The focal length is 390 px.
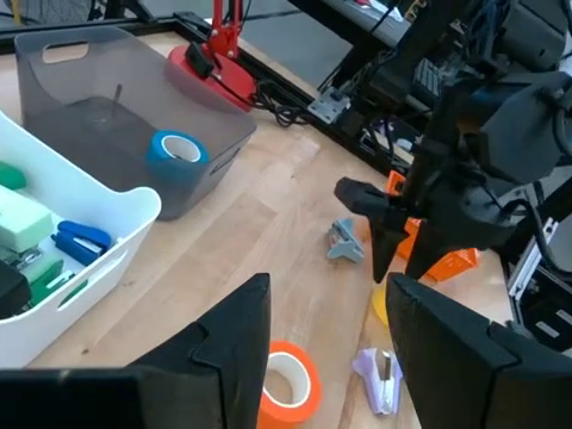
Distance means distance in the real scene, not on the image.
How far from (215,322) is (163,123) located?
422 mm

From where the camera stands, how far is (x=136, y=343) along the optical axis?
0.27 m

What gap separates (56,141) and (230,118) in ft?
0.56

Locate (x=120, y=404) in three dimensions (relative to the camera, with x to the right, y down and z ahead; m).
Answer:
(-0.016, 0.018, 0.036)

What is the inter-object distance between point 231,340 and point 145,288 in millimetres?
263

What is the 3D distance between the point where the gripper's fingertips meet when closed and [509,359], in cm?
5.5

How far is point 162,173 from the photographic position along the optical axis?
32.5 centimetres

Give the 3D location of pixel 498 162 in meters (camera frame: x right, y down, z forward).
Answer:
(0.148, -0.036, 0.266)

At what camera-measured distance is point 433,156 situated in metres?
0.34

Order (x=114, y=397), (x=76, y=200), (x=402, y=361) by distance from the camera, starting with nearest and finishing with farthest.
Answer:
(x=114, y=397) < (x=402, y=361) < (x=76, y=200)

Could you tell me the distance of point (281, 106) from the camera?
2.048 ft

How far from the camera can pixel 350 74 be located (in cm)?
85.2

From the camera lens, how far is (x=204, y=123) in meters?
0.44

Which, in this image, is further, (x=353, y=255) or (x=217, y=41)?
(x=217, y=41)

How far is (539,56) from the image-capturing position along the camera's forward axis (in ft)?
0.93

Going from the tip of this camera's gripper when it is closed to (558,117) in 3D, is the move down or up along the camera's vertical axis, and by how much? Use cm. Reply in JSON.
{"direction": "up", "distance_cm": 8.6}

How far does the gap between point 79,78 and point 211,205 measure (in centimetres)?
19.5

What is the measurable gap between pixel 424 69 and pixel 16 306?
3.496ft

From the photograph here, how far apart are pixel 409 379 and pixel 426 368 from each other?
11 millimetres

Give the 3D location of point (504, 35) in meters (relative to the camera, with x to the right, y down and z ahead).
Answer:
(0.162, -0.133, 0.282)

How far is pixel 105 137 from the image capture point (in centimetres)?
32.5

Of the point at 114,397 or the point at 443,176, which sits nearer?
the point at 114,397

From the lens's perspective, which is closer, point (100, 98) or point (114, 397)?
point (114, 397)

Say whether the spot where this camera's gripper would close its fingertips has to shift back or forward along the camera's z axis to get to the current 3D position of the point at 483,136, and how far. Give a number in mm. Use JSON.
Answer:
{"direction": "forward", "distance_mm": 152}

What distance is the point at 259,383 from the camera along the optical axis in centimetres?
8.7

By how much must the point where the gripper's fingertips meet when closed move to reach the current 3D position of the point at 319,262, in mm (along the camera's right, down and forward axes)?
(27, 34, 325)

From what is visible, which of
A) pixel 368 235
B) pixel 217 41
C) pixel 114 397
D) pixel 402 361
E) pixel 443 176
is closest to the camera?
pixel 114 397
